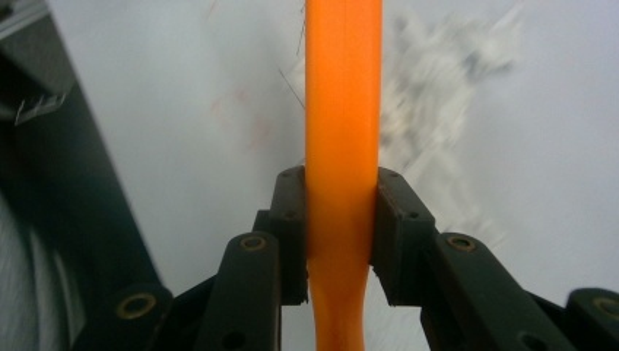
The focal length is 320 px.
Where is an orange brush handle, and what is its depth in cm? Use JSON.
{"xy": [342, 40], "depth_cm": 8.4}
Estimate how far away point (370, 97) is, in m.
0.09
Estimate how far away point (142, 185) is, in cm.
22.6
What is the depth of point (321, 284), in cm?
9.8
